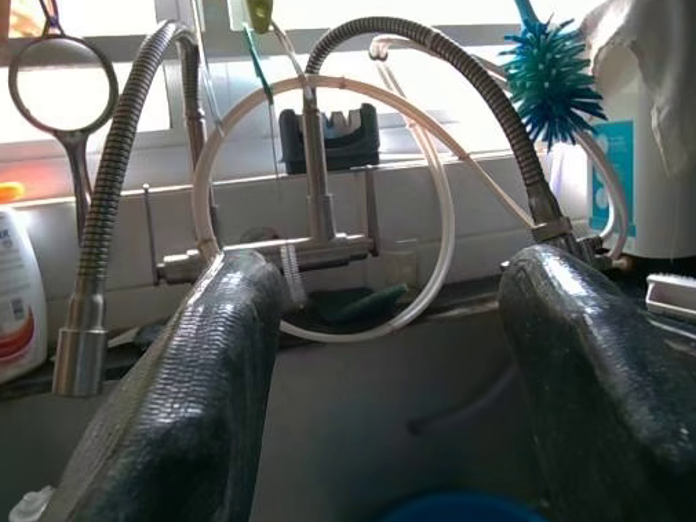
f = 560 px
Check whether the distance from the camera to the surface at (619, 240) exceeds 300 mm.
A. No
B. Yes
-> B
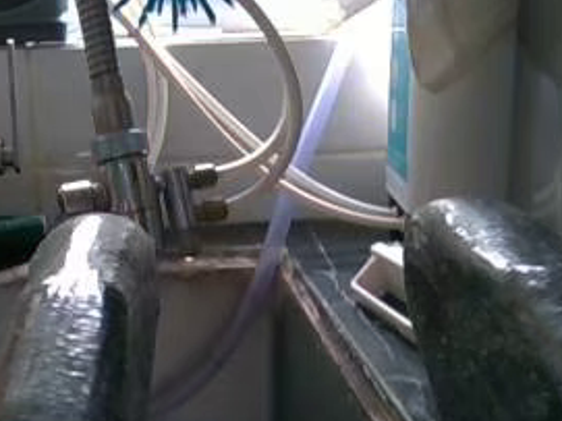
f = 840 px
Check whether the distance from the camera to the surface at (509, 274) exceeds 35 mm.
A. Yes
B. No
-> A
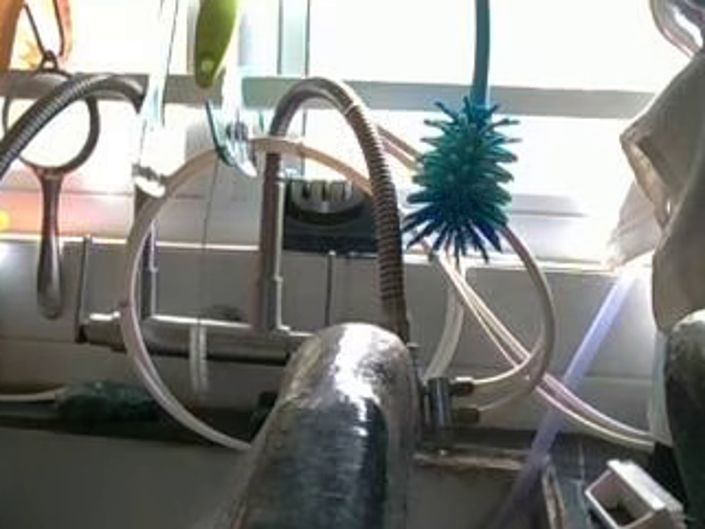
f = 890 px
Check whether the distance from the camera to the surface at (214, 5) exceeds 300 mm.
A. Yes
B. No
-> A
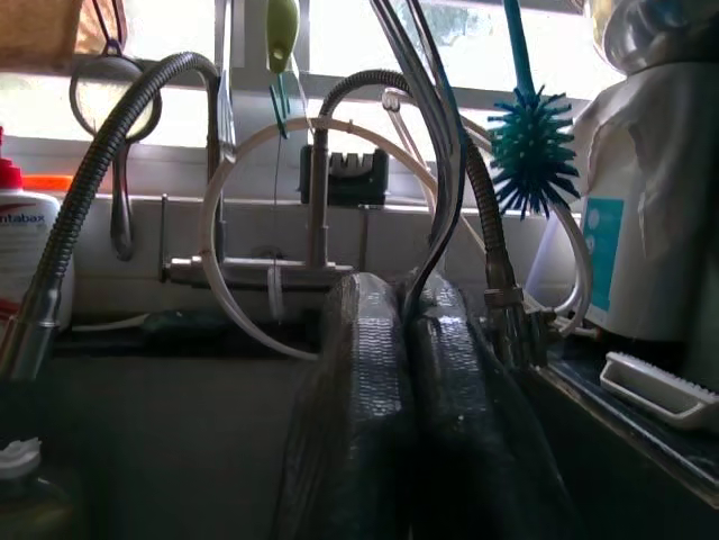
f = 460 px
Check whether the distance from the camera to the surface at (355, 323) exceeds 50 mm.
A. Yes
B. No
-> A
